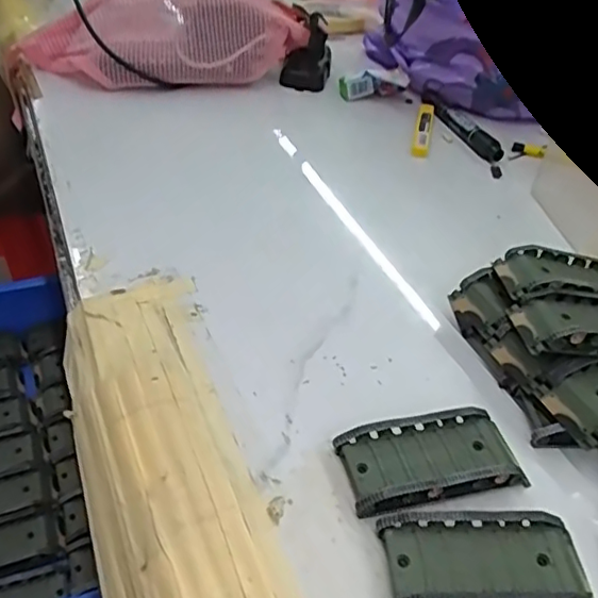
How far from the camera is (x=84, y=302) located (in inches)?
15.76

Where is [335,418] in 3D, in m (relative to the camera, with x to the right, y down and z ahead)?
(0.021, 0.069, 0.351)

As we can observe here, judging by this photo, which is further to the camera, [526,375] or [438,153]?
[438,153]

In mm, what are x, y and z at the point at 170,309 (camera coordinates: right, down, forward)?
(-84, 7, 403)

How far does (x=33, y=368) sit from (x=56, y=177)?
0.236 m

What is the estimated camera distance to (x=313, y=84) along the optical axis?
69.0 centimetres

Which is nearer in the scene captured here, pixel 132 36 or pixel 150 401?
pixel 150 401

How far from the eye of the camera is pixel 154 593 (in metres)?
0.263

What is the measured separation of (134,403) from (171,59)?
420 millimetres

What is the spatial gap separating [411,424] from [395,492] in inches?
1.75

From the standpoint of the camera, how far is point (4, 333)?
2.176 feet

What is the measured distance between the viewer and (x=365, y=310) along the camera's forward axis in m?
0.423

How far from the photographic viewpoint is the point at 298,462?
1.073 feet

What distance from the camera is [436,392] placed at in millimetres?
378

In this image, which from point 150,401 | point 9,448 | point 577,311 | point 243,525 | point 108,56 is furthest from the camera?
point 108,56

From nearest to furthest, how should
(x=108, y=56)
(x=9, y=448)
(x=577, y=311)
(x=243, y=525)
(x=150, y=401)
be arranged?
1. (x=243, y=525)
2. (x=150, y=401)
3. (x=577, y=311)
4. (x=9, y=448)
5. (x=108, y=56)

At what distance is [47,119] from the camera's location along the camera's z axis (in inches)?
22.67

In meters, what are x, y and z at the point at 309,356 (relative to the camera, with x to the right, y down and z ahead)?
(0.006, 0.036, 0.385)

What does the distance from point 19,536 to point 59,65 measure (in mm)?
464

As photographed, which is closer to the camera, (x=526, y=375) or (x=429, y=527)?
(x=429, y=527)

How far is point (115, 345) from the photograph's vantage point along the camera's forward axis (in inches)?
14.62

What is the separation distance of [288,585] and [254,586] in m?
0.016

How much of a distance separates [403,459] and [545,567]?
0.265ft
